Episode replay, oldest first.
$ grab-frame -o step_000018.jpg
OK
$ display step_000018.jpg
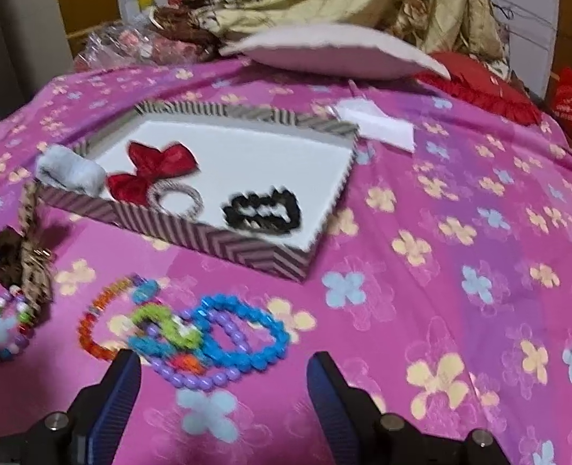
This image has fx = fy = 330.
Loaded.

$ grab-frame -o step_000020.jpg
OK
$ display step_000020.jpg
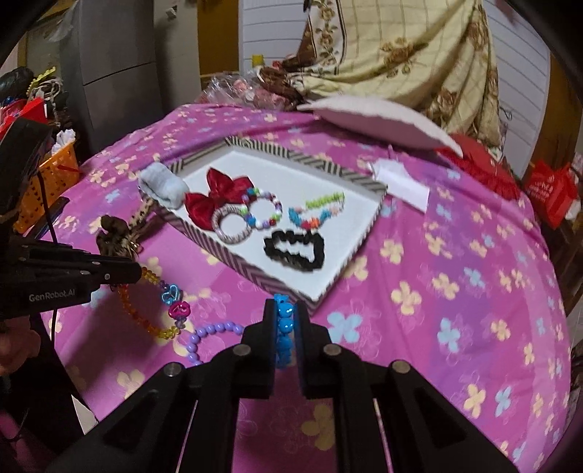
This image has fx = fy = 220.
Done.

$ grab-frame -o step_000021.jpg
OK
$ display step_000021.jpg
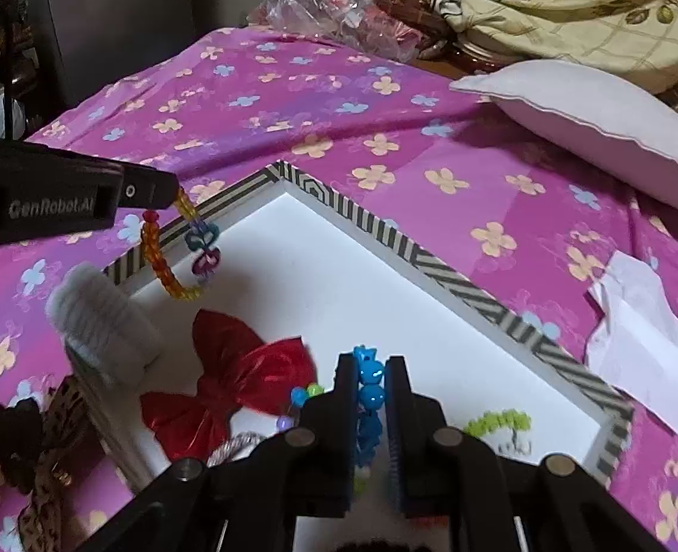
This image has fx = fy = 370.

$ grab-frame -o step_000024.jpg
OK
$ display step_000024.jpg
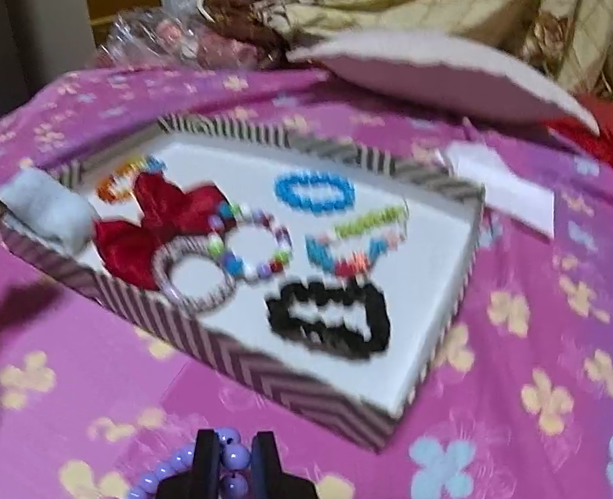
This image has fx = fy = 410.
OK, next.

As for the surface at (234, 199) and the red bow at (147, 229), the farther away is the surface at (234, 199).
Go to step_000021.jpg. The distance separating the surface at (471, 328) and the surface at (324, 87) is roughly 41.2 centimeters.
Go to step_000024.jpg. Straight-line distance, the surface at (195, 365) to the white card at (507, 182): 33.0 centimeters.
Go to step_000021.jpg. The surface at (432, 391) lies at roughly 21.0 centimeters from the camera.
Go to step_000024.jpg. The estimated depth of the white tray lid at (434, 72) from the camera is 49.0 centimeters.
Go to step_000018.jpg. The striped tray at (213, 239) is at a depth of 24.8 centimeters.
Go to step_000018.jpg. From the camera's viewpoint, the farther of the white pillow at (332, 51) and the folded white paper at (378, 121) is the white pillow.
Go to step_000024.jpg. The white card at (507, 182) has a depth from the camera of 36.3 centimeters.
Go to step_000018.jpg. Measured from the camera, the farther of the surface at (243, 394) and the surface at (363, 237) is the surface at (363, 237).
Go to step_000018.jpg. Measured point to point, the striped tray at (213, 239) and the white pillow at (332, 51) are 47.7 centimeters apart.
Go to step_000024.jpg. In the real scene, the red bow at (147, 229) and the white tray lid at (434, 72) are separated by 42.4 centimeters, point to point.
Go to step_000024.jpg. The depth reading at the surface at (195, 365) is 20.2 centimeters.
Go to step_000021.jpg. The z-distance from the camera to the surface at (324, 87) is 48.1 centimeters.
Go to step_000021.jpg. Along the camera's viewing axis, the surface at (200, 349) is 19.8 centimeters out.
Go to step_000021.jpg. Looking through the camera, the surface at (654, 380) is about 18.6 centimeters away.
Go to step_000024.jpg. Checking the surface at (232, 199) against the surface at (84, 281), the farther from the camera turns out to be the surface at (232, 199).
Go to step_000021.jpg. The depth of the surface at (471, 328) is 23.4 centimeters.
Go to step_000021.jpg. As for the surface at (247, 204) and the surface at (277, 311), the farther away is the surface at (247, 204).
